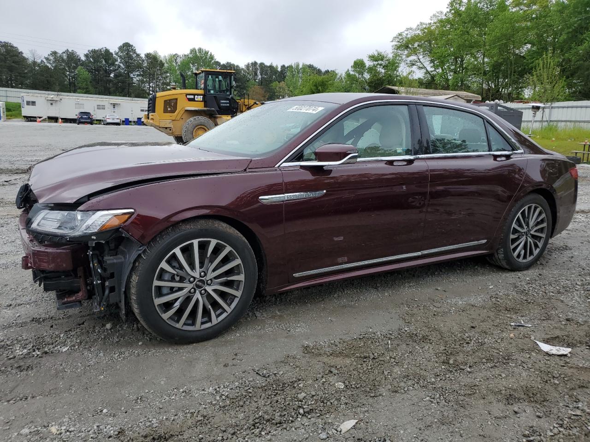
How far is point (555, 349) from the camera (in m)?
2.938
